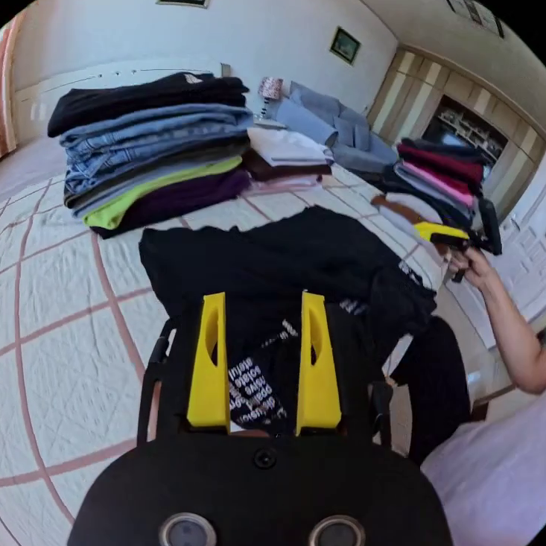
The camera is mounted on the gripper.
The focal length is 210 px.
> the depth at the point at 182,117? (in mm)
344 millimeters
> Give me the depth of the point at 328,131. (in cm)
199.6 centimeters
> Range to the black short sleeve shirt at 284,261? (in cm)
44.2 centimeters
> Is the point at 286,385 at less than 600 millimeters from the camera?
yep
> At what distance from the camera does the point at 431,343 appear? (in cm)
54.7 centimeters
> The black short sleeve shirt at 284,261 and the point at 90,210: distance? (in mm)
445 millimeters
